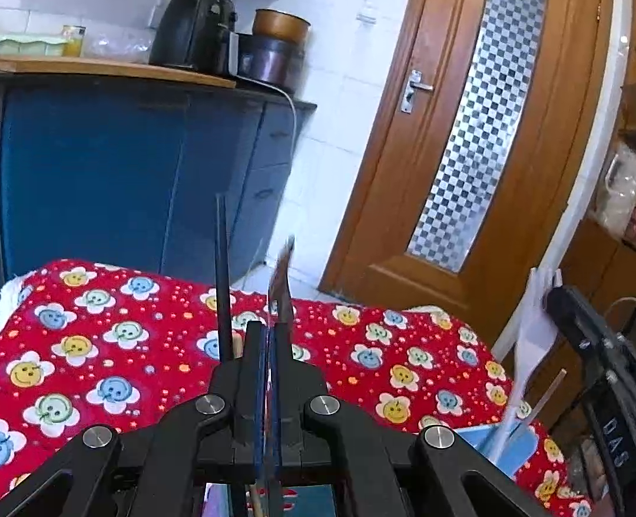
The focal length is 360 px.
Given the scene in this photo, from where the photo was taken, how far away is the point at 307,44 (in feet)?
4.443

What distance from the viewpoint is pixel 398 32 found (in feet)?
4.048

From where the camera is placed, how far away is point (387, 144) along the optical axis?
140.1cm

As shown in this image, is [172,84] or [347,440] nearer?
[347,440]

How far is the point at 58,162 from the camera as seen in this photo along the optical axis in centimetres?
48.3

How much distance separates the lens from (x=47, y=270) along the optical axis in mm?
326

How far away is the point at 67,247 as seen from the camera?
583 millimetres

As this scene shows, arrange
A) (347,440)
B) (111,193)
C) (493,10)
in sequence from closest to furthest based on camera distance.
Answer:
(347,440)
(111,193)
(493,10)

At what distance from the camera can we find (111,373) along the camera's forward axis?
25.1 centimetres

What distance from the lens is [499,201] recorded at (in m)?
1.333

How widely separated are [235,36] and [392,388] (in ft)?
3.497

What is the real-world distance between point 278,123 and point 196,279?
2.046 ft

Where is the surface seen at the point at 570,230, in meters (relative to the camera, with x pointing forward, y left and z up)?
(1.198, -1.017, 0.091)

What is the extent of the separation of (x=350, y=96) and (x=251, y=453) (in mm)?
1496

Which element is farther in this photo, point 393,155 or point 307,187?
point 307,187

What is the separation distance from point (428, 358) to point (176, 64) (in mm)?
1013

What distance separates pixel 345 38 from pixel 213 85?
0.815 metres

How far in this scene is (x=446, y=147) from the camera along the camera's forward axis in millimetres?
1338

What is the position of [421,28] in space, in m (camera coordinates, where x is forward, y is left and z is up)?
(1.197, -0.444, 0.894)

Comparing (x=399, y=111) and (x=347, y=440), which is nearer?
(x=347, y=440)

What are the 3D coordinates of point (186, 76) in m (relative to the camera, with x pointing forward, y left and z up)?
(0.667, 0.271, 0.385)

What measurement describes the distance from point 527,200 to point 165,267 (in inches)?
53.21

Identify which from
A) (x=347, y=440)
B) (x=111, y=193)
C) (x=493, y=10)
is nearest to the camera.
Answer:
(x=347, y=440)
